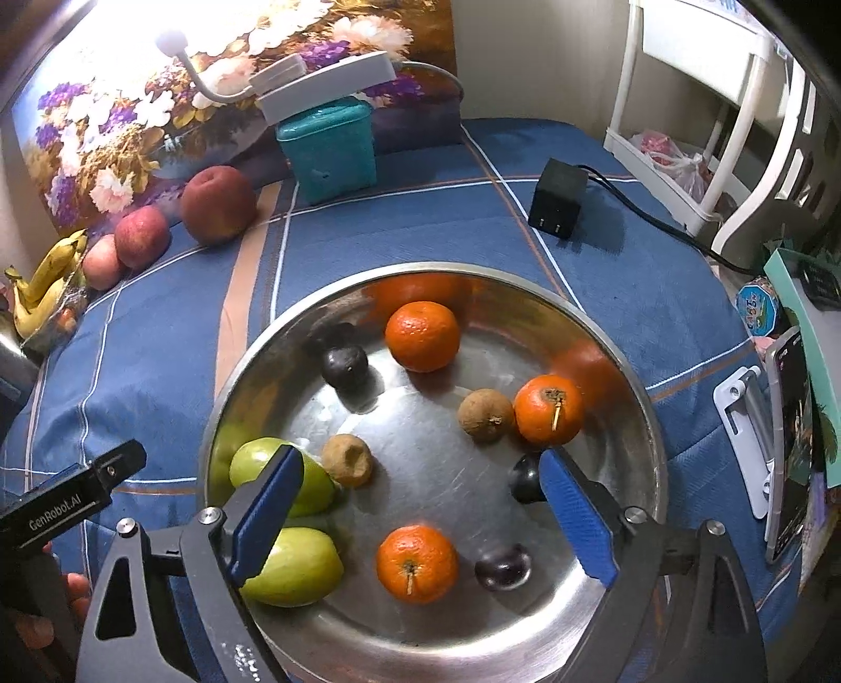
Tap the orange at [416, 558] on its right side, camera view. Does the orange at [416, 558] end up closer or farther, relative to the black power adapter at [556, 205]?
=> farther
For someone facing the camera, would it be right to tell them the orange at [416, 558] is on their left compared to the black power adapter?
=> no
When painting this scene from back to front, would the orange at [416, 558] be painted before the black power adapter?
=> no
